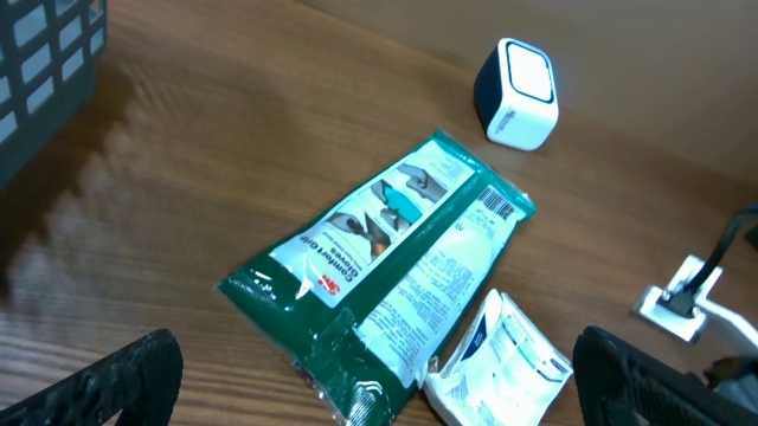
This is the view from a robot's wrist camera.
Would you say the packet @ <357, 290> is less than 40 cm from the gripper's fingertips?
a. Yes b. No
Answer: a
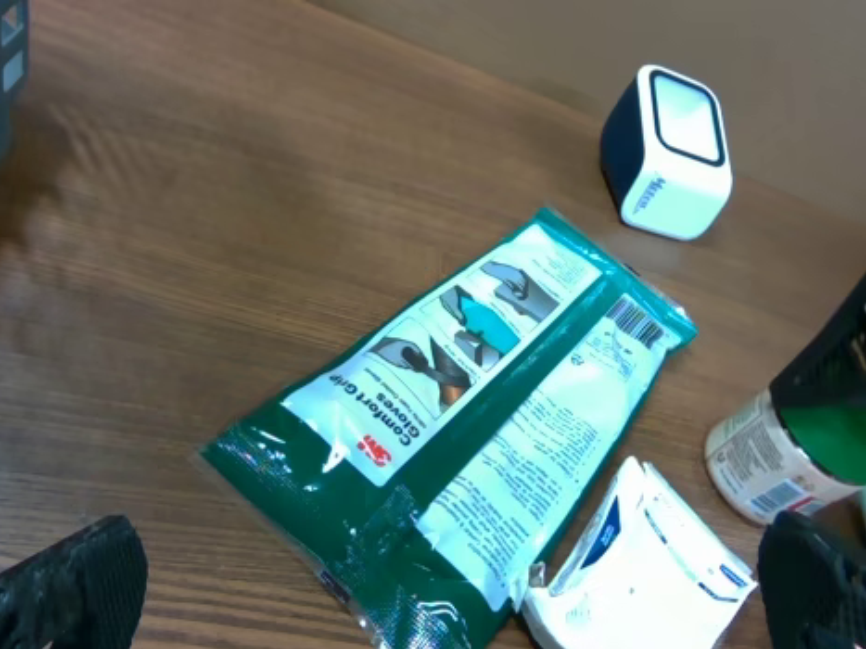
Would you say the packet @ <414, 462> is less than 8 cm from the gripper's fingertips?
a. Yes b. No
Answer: b
